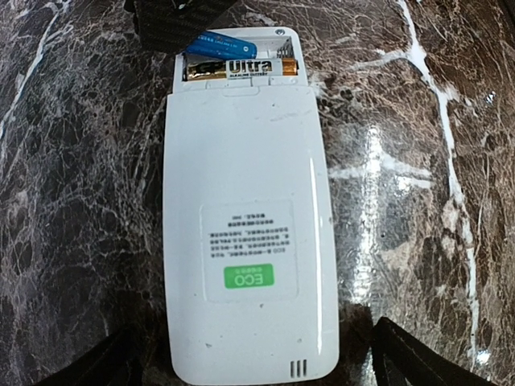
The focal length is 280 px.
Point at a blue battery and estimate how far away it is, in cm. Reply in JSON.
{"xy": [212, 44], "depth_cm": 9.5}
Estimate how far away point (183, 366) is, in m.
0.079
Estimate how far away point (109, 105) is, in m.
0.111
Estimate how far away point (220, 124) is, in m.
0.091
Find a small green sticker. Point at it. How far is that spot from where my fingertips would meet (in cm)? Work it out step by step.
Where the fingertips would meet: pixel (257, 340), depth ≈ 9.2 cm
Small green sticker: pixel (244, 277), depth ≈ 8.3 cm
Ahead = object depth - fingertip depth = 8.3 - 9.2 = -0.9 cm
Right of the fingertips ≈ -0.4 cm
Down from the fingertips ≈ -2.8 cm
Distance = √(ahead² + right² + down²) = √((-0.9)² + (-0.4)² + (-2.8)²) = 3.0 cm
